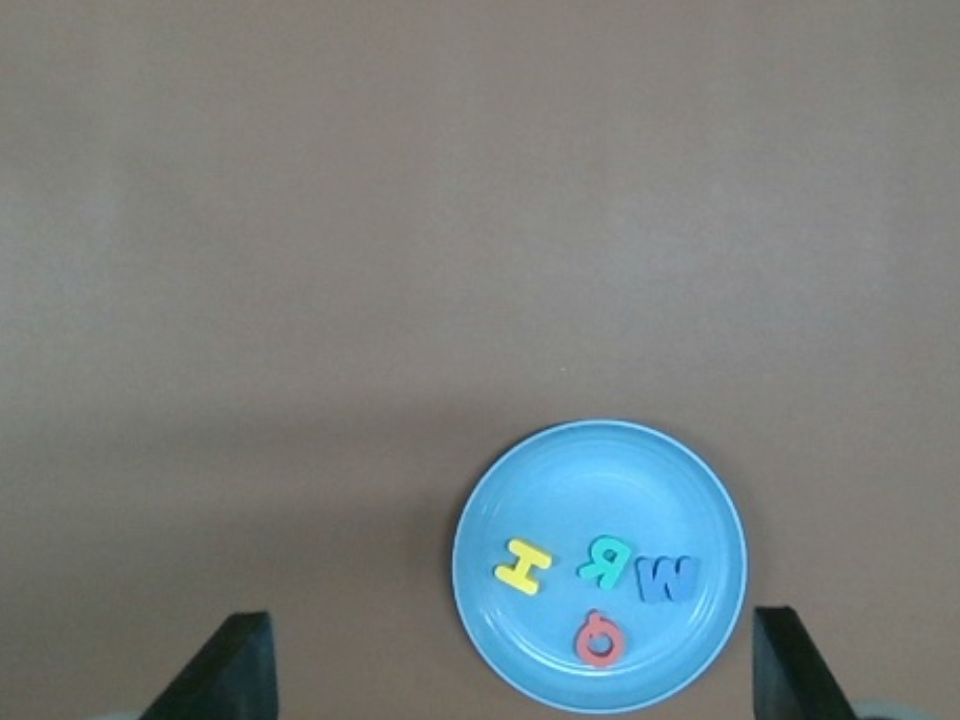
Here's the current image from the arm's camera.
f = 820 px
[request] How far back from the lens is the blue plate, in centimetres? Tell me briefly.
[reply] 56.0 centimetres, roughly.
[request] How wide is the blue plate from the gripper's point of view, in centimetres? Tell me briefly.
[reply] 19.7 centimetres
